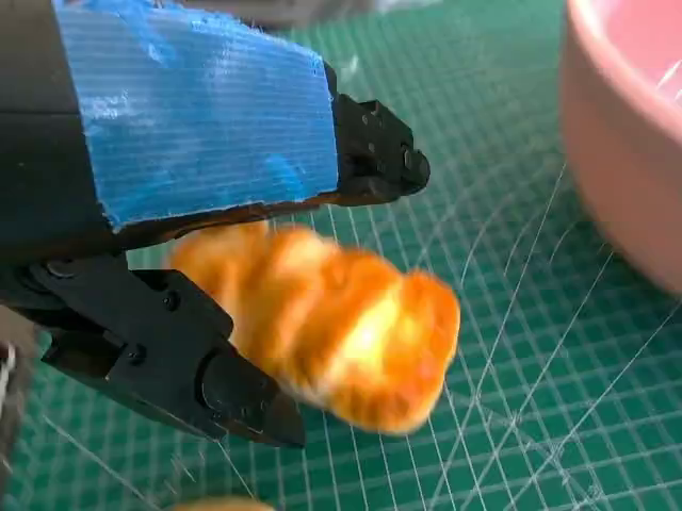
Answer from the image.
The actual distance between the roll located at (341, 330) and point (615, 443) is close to 4.1in.
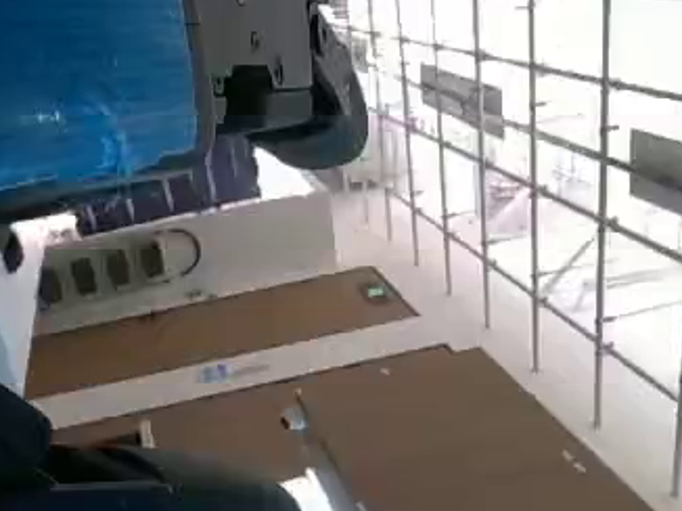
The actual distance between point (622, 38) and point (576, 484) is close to 67.7in.
